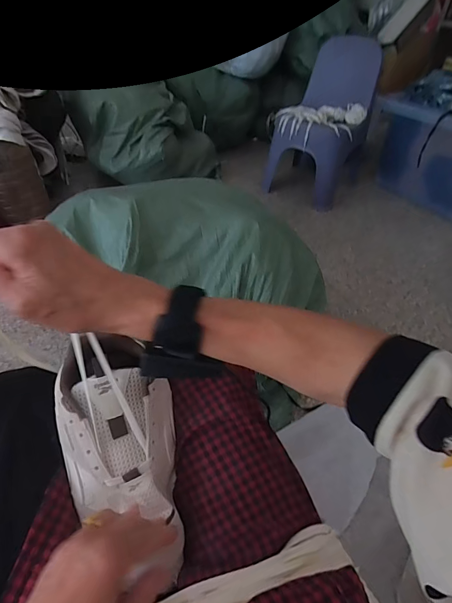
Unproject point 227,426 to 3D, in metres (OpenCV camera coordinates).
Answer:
(0.002, 0.136, 0.389)

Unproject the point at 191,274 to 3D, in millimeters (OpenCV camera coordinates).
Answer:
(-87, -68, 895)

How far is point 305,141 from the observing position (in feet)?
4.788

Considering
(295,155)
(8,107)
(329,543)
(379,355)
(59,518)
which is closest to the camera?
(379,355)

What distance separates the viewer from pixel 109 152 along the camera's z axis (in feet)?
4.604

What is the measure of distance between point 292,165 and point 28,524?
1.778 meters

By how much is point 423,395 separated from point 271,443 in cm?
20.6

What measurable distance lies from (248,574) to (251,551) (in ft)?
0.087

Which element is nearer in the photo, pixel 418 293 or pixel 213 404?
pixel 213 404

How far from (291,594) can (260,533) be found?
7.2 centimetres

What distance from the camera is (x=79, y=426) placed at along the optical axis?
13.31 inches

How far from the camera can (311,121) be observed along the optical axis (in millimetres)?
1417

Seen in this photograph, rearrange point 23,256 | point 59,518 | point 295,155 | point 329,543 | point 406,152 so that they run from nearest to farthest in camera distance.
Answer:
point 23,256 → point 59,518 → point 329,543 → point 406,152 → point 295,155

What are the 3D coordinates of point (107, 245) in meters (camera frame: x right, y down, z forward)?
(-0.281, -0.132, 0.853)

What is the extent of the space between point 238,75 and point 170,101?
1.825ft

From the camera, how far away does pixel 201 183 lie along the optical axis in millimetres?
907

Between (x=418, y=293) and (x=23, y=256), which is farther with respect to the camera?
(x=418, y=293)

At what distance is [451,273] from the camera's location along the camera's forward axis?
1.186 m

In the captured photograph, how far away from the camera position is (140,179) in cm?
143.9

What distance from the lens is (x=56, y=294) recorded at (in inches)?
9.76

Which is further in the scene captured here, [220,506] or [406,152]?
[406,152]

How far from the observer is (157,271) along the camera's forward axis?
881mm

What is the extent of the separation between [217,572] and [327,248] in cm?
117.7
